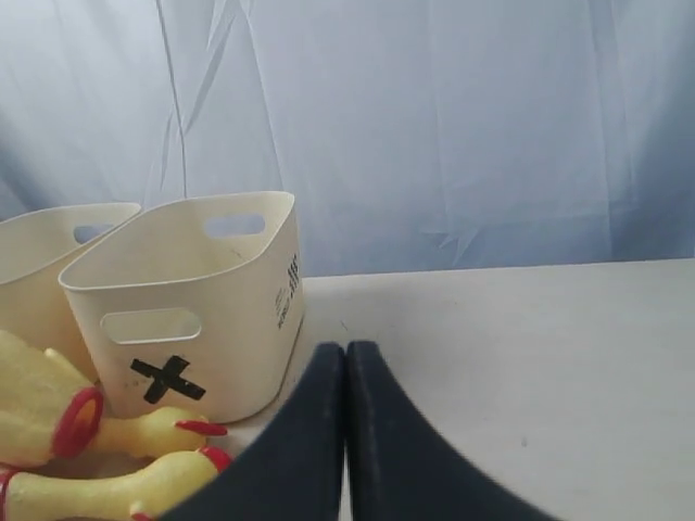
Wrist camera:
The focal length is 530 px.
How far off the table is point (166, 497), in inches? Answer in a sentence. Point (166, 497) is 1.9 inches above the table.
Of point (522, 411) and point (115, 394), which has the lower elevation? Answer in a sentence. Of point (522, 411) and point (115, 394), point (522, 411) is lower.
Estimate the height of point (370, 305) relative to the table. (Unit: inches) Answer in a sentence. Point (370, 305) is 0.0 inches above the table.
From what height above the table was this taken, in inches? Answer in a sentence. The camera is 11.9 inches above the table.
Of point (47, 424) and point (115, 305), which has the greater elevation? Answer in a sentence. Of point (47, 424) and point (115, 305), point (115, 305) is higher.
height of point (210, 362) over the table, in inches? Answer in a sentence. Point (210, 362) is 2.6 inches above the table.
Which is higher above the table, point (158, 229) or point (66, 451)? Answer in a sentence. Of point (158, 229) and point (66, 451), point (158, 229) is higher.
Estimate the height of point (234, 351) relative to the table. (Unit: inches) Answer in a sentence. Measured up from the table, point (234, 351) is at 2.7 inches.
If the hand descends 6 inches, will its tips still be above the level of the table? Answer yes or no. yes
